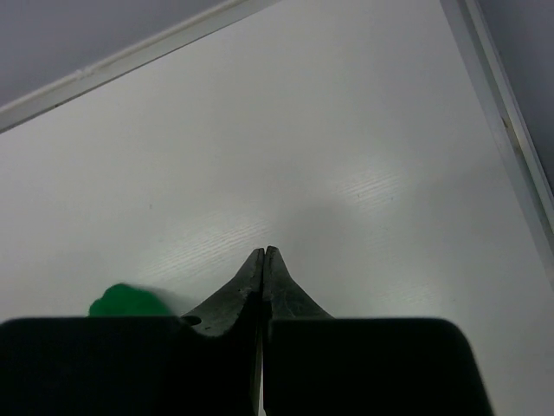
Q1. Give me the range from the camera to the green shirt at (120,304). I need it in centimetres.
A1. 48.2 cm.

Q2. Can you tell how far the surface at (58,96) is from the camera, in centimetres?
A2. 50.8 cm.

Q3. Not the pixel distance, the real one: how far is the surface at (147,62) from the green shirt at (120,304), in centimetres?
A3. 34.6 cm.

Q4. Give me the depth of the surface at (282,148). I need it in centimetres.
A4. 45.3 cm.

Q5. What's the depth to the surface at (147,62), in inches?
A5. 19.1 in.

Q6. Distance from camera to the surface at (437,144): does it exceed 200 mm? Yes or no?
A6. Yes.

